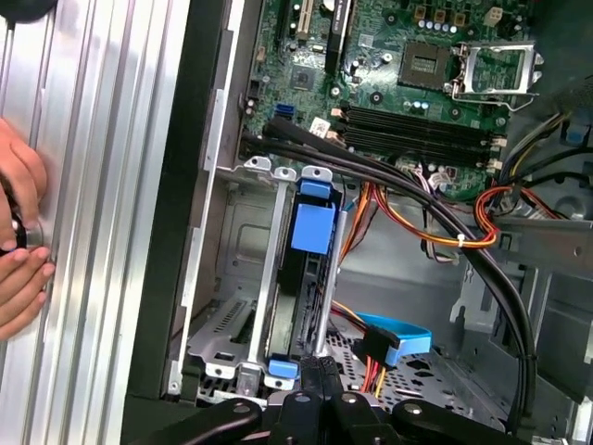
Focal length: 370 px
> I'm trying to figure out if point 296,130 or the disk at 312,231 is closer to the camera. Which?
disk at 312,231
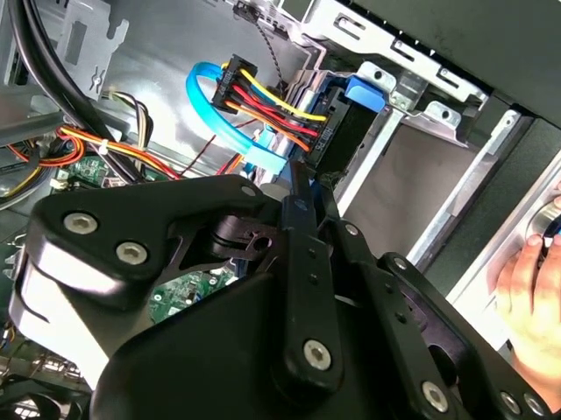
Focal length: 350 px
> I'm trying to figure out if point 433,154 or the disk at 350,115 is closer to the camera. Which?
disk at 350,115
